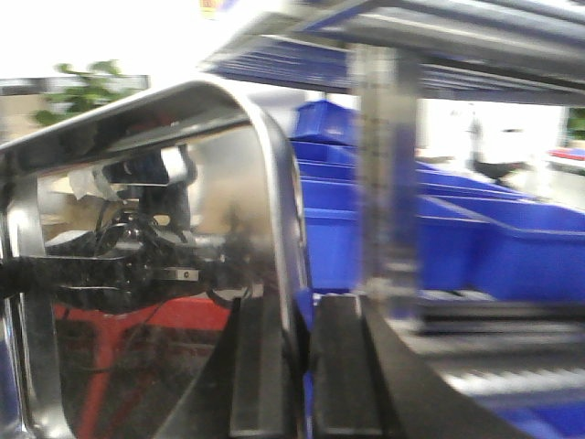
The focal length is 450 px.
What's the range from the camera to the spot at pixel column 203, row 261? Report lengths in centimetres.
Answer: 16.0 cm
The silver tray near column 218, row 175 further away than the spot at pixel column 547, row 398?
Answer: No
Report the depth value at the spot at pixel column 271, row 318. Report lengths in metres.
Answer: 0.100 m
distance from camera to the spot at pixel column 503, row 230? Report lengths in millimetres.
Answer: 869 mm
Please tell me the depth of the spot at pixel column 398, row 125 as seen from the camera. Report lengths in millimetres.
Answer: 620 mm
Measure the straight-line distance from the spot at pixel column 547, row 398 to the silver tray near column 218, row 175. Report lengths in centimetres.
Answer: 69.7 cm
